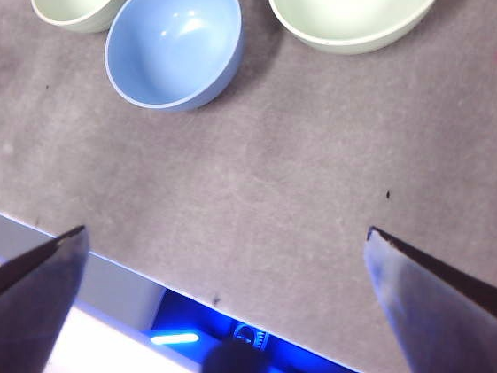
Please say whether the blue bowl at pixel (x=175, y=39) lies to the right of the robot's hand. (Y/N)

N

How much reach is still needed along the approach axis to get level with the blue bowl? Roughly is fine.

32 cm or so.

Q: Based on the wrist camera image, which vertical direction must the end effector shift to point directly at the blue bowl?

Direction: up.

